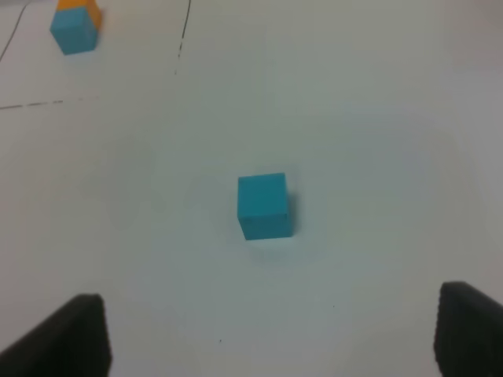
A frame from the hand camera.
width of the cyan-blue cube? Reply in plain English.
Answer:
Roughly 4.1 cm.
Depth-wise, the cyan-blue cube or the template: which comes first? Reply in plain English.
Answer:
The cyan-blue cube is the nearer one.
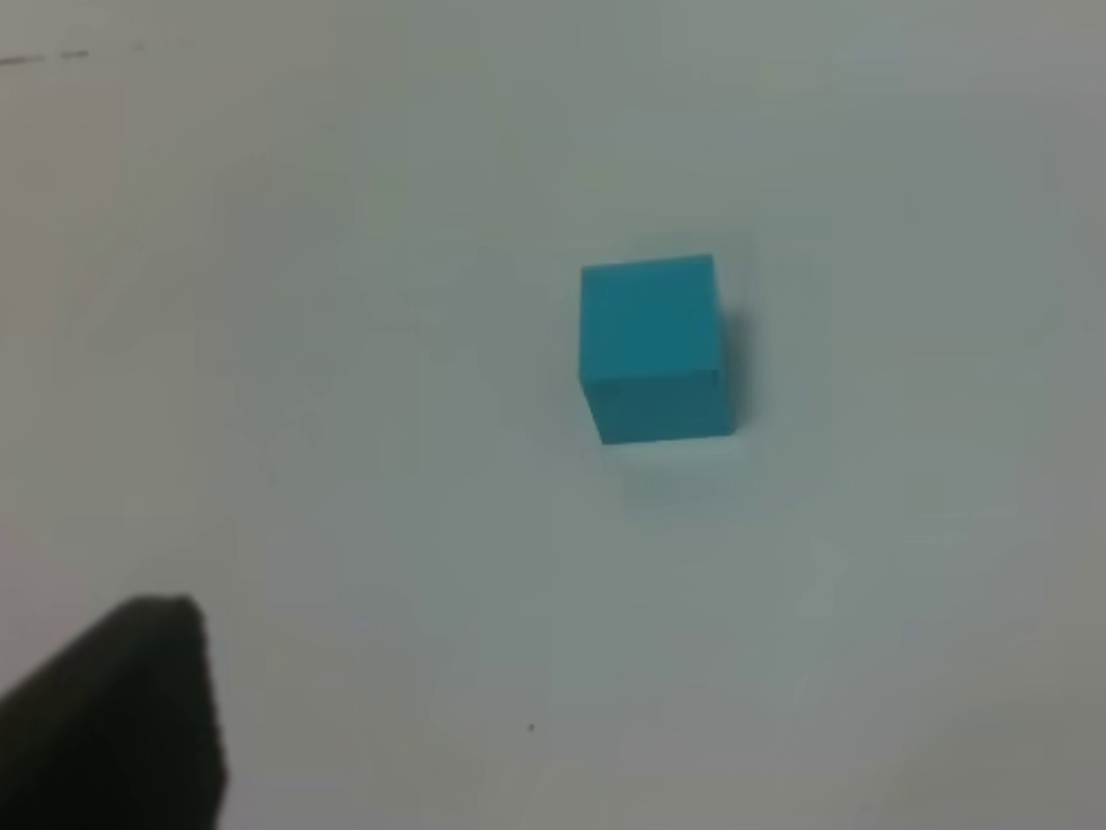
width of the cyan cube? Reply in plain English.
Answer:
Roughly 4.1 cm.
